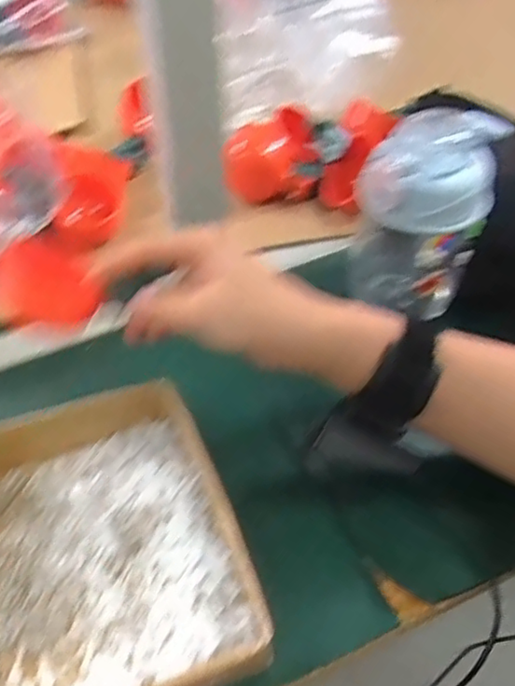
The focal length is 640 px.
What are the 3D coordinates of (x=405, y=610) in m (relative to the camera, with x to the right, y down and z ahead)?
(0.087, 0.157, 0.360)

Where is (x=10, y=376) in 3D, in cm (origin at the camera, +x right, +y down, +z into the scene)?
(-18.9, 2.7, 48.3)

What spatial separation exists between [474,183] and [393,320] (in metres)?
0.13

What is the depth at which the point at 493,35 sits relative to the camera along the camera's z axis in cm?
108.8

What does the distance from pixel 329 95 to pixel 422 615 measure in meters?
0.49

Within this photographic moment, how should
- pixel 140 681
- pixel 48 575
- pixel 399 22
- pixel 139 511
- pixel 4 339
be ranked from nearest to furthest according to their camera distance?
pixel 140 681 < pixel 48 575 < pixel 139 511 < pixel 4 339 < pixel 399 22

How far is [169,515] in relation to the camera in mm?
389

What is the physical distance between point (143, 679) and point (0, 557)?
0.360ft

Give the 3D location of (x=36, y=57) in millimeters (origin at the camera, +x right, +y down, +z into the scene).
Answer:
(-260, -328, 798)

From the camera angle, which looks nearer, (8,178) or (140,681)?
(140,681)

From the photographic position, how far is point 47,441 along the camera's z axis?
416 millimetres

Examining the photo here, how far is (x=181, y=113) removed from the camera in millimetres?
492

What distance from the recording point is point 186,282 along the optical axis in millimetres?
379

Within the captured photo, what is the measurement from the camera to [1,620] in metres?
0.34

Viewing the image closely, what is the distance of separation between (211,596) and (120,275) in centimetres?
19.7

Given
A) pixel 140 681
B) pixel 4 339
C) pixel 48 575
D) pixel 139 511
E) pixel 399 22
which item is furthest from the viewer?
pixel 399 22

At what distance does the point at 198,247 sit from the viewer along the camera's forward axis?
37.4 cm

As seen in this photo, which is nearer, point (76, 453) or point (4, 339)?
point (76, 453)

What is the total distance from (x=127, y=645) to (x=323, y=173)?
17.46 inches

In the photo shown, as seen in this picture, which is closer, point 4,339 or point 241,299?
point 241,299

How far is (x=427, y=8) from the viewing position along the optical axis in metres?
1.11

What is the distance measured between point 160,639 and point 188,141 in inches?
13.96

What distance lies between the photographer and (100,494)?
0.39 m
